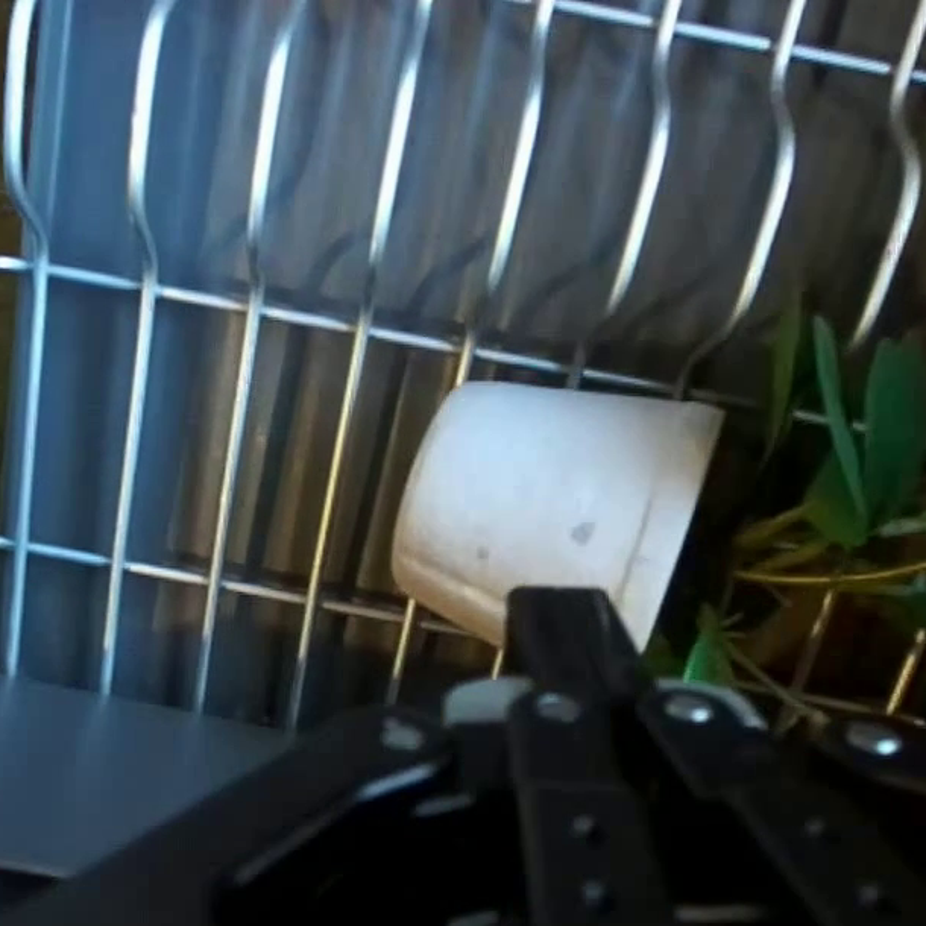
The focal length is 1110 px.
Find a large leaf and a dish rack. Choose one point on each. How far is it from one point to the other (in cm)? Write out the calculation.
Large leaf: at (899, 384), depth ≈ 27.8 cm
Dish rack: at (231, 217), depth ≈ 32.0 cm
Difference in the image plane ≈ 17.9 cm
Depth difference = 32.0 - 27.8 = 4.2 cm
Total distance = √(difference in the image plane² + depth difference²) = √(17.9² + 4.2²) = 18.4 cm
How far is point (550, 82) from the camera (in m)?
0.304
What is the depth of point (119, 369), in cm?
33.5
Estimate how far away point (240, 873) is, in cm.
9.8
